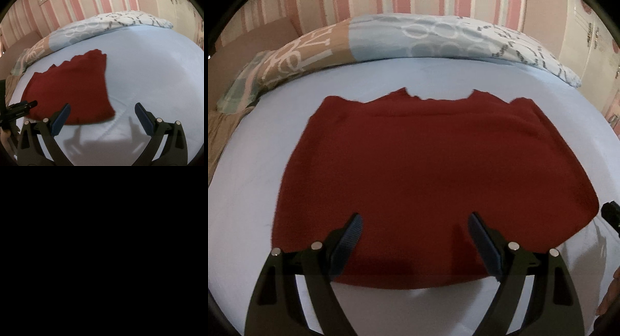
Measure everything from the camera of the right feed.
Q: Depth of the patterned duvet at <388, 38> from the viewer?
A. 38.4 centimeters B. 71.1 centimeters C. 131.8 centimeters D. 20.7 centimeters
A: A.
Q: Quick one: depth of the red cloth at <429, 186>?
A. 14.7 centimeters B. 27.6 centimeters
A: A.
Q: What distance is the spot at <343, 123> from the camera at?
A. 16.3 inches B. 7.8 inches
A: B.
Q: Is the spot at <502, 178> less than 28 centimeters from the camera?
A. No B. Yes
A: B.
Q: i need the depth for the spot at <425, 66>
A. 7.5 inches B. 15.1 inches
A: B.
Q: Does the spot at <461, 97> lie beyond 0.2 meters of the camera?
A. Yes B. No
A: A.
